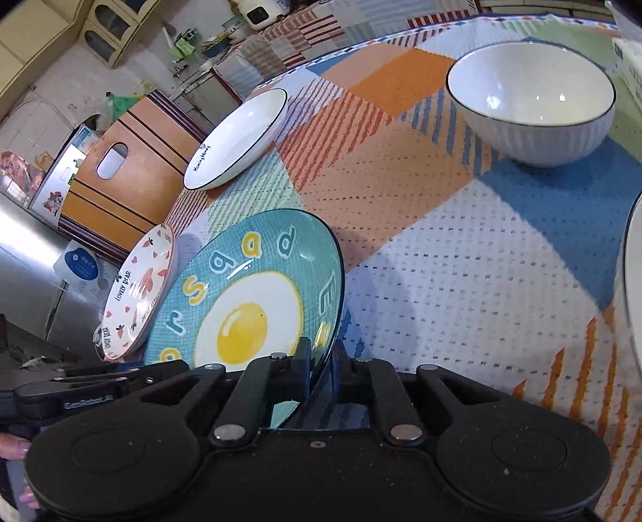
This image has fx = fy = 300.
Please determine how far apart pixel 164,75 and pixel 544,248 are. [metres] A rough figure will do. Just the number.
2.74
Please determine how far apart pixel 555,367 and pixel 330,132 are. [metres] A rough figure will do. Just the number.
0.30
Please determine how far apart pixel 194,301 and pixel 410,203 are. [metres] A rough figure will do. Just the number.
0.19
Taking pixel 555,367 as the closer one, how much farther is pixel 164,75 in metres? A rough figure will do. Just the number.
1.71
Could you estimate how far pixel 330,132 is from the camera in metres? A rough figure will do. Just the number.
0.31
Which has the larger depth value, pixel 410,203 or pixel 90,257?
pixel 90,257
